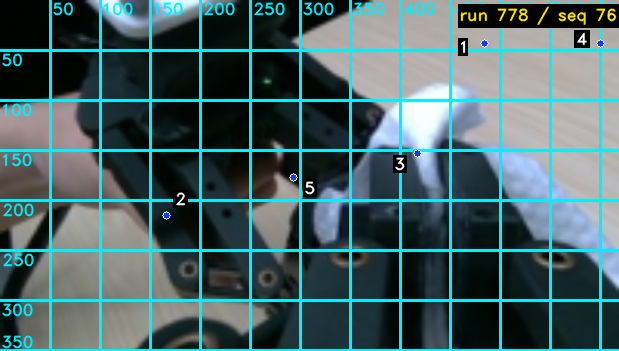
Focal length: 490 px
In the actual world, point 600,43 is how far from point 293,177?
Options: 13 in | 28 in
13 in
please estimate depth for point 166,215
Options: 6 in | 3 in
6 in
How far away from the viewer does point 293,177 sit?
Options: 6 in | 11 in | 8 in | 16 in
8 in
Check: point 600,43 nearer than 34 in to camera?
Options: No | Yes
Yes
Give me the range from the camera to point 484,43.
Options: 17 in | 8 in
17 in
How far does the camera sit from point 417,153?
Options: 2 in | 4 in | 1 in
4 in
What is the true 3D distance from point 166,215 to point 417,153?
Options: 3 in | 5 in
3 in
